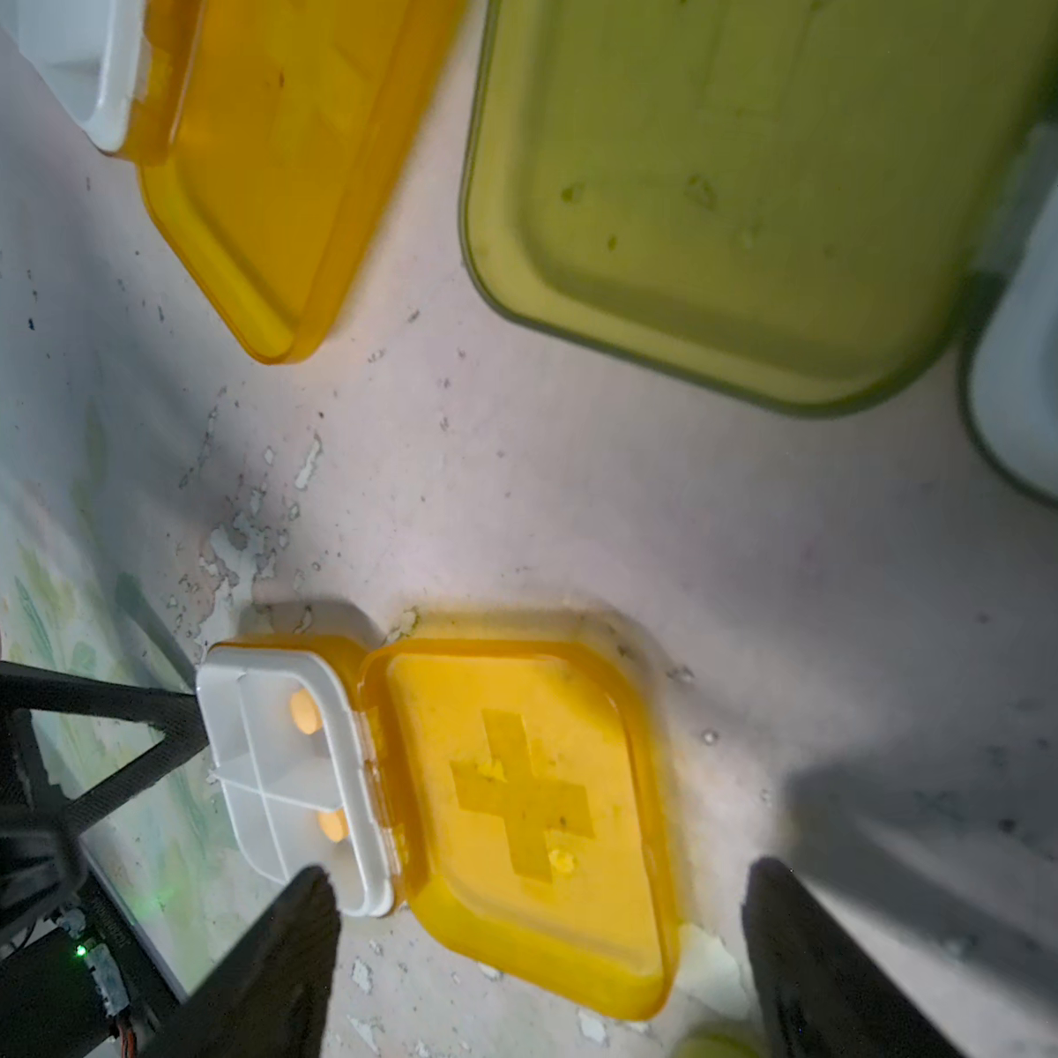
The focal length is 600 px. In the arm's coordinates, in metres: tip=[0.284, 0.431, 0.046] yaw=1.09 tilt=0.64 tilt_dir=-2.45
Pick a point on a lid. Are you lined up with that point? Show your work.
Lid: pixel (532, 805)
Where the gripper would land, going straight down: (606, 788)
Error right in the picture ≈ -0.018 m
Error up in the picture ≈ -0.011 m
Picture right, in the arm's axes = (cos(yaw), sin(yaw)) = (cos(1.09), sin(1.09)) = (0.462, 0.887)
Picture up, in the arm's axes = (-sin(yaw), cos(yaw)) = (-0.887, 0.462)
Move = error right × picture right + error up × picture up = -0.018 × (0.462, 0.887) + (-0.011) × (-0.887, 0.462) = (0.001, -0.021) m
New position = tip + move = (0.284, 0.431) + (0.001, -0.021) = (0.285, 0.410) m
Distance to move = √(0.001² + (-0.021)²) = 0.021 m
Lined up (within 0.02 m)? 0.021 ≥ 0.02, so no
